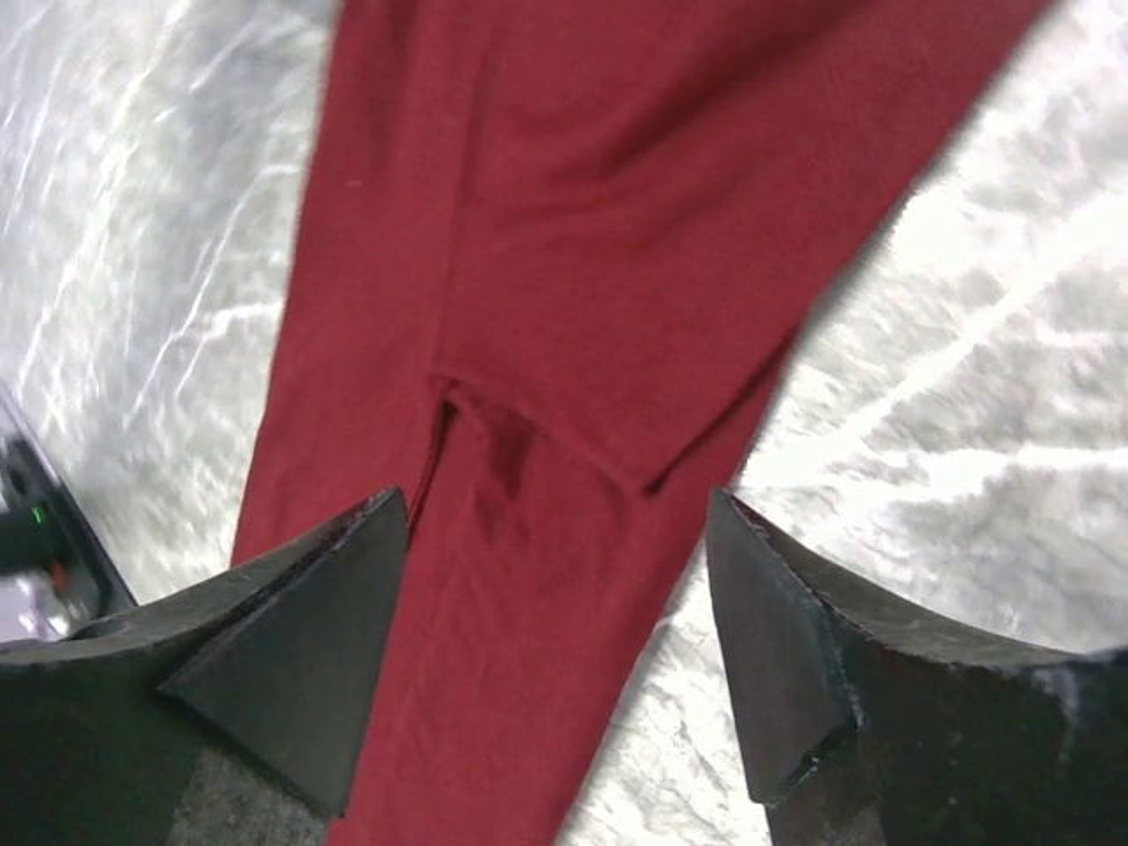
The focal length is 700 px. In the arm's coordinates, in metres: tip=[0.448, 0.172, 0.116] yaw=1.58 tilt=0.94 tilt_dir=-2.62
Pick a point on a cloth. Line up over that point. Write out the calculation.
Cloth: pixel (582, 212)
Going straight down, the gripper lands at: (722, 455)
Offset right in the picture ≈ -0.050 m
Offset up in the picture ≈ 0.081 m
Picture right, in the arm's axes = (cos(yaw), sin(yaw)) = (cos(1.58), sin(1.58)) = (-0.009, 1.000)
Picture up, in the arm's axes = (-sin(yaw), cos(yaw)) = (-1.000, -0.009)
Move = offset right * picture right + offset up * picture up = -0.050 * (-0.009, 1.000) + 0.081 * (-1.000, -0.009) = (-0.081, -0.051) m
Goal = tip + move = (0.448, 0.172) + (-0.081, -0.051) = (0.367, 0.121) m
Distance to move = sqrt((-0.081)^2 + (-0.051)^2) = 0.096 m
Already lined up (within 0.02 m)? 0.096 >= 0.02, so no
